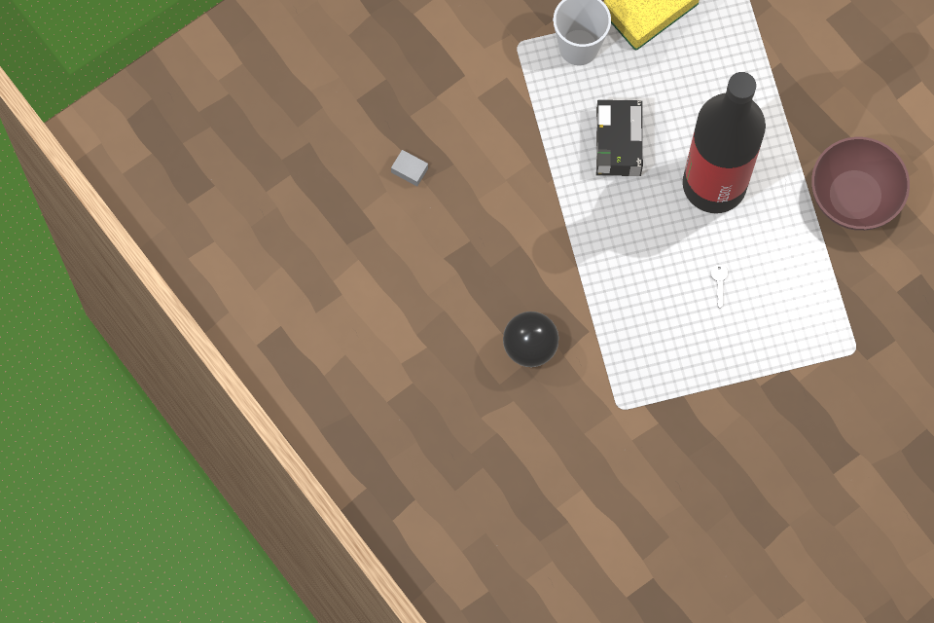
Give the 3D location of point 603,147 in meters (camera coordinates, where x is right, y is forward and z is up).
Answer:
(0.159, 3.081, 0.190)

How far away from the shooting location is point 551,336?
2.992m

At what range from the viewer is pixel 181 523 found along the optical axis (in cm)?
369.4

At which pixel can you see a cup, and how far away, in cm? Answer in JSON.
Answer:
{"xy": [581, 29], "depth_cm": 315.6}

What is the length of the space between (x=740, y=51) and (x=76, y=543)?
1196 millimetres

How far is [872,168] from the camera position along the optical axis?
310.2cm

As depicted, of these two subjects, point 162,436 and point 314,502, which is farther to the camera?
point 162,436

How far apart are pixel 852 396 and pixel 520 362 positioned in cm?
38.3

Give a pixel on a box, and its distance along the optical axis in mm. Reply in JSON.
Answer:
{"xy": [619, 137], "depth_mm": 3085}

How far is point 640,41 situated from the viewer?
3133 mm

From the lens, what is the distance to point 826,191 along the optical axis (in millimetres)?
3095

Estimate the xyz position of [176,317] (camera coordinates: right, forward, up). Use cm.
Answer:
(-31.0, 283.2, -0.7)

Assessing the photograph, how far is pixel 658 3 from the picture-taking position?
313.5 cm

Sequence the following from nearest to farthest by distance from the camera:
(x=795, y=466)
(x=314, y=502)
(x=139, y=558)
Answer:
1. (x=314, y=502)
2. (x=795, y=466)
3. (x=139, y=558)

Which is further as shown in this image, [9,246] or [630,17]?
[9,246]

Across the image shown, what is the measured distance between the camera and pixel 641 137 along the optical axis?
3.085 m

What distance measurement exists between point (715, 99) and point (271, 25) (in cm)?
57.4

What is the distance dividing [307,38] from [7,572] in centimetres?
96.6

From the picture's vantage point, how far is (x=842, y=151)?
3090 mm
